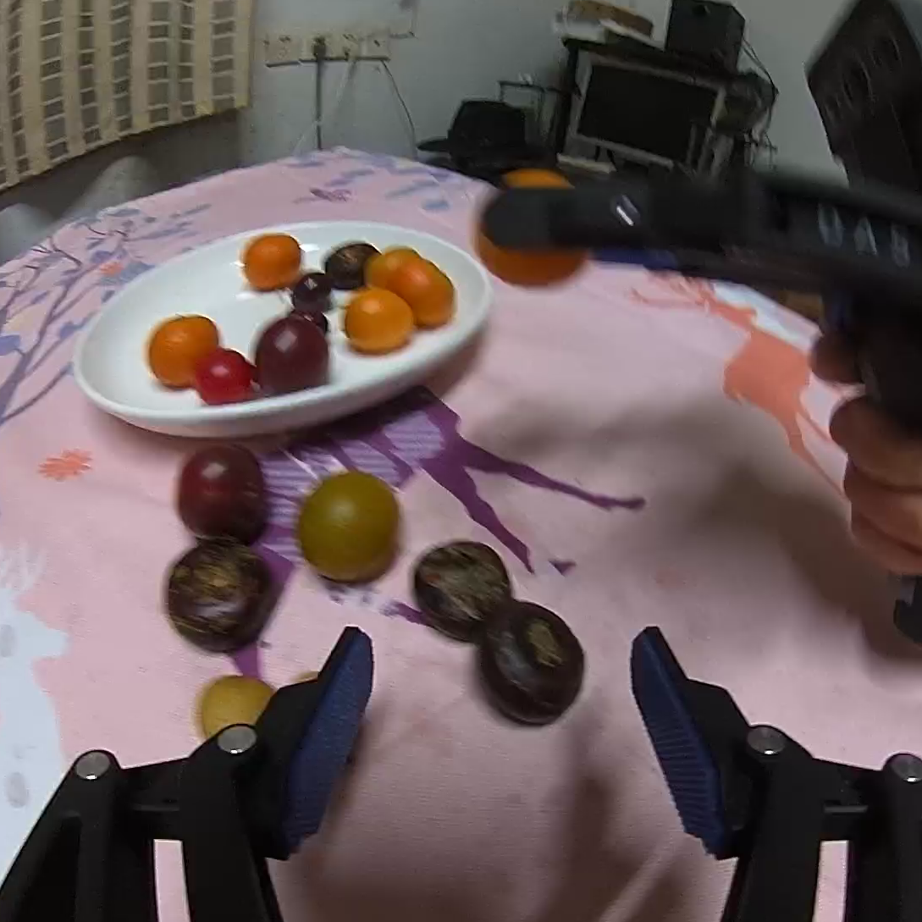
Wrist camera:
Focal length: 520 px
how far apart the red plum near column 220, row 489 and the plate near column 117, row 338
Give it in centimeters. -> 18.8 cm
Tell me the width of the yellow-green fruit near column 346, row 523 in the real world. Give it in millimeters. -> 38 mm
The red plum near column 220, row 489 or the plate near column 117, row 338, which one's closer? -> the red plum
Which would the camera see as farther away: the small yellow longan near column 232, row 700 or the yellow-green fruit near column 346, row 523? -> the yellow-green fruit
